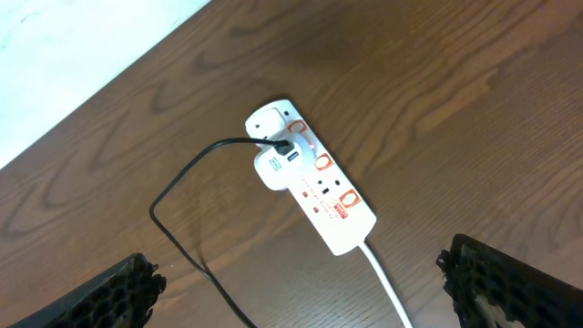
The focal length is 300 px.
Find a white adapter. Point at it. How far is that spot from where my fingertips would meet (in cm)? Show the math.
Where the fingertips would meet: at (288, 271), depth ≈ 9.5 cm
White adapter: at (301, 169), depth ≈ 33.4 cm
Ahead = object depth - fingertip depth = 33.4 - 9.5 = 23.9 cm
Right of the fingertips ≈ 1.4 cm
Down from the fingertips ≈ -2.7 cm
Total distance = √(ahead² + right² + down²) = √(23.9² + 1.4² + (-2.7)²) = 24.1 cm
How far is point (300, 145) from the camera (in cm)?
33.3
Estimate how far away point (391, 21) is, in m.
0.388
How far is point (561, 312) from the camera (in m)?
0.049
